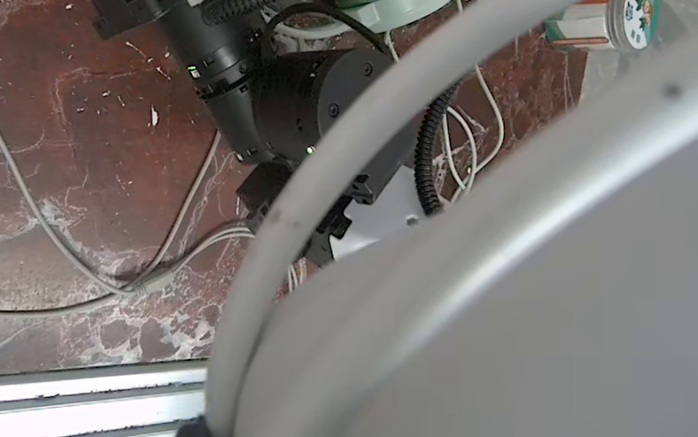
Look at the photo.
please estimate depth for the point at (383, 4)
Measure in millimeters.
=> Approximately 457 millimeters.
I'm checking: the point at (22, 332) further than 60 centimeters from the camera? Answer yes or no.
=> No.
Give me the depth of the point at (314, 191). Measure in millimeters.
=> Approximately 80 millimeters.
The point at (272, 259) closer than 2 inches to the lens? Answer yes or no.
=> No.
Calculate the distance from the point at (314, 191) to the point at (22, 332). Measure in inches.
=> Approximately 15.4 inches.
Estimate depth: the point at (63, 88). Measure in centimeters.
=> Approximately 37.1 centimeters.
